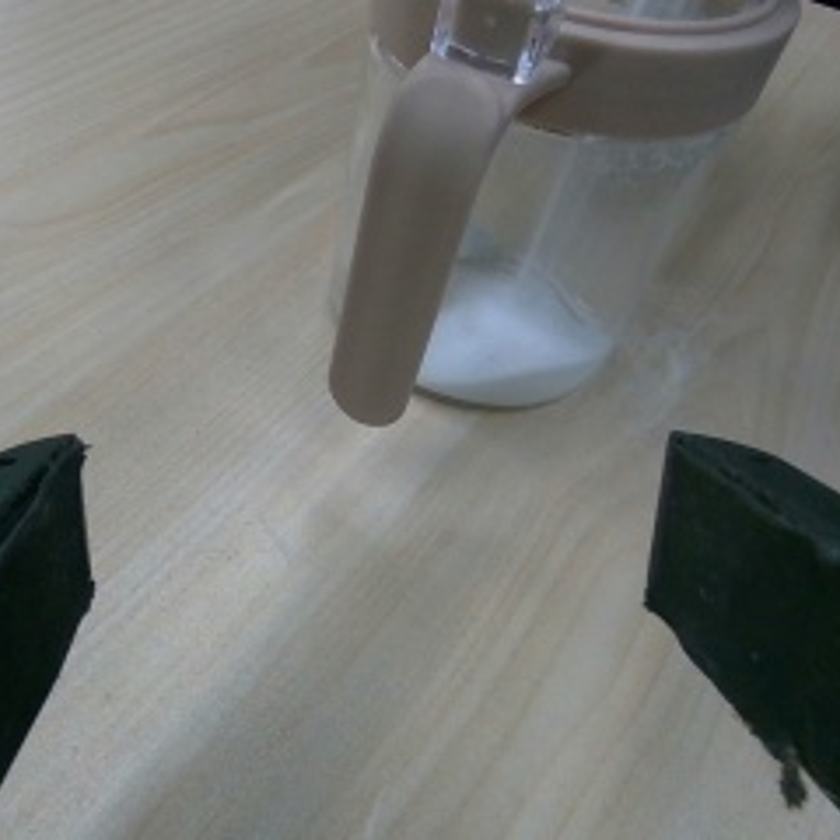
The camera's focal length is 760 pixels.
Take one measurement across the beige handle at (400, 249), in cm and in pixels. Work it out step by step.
Real size ≈ 6.4 cm
Opposite edges: (333, 388), (487, 73)
Apparent size = √((487 − 333)² + (388 − 73)²) = 351 px
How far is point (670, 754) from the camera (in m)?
0.142
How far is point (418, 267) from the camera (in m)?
0.128
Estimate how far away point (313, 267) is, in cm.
22.4
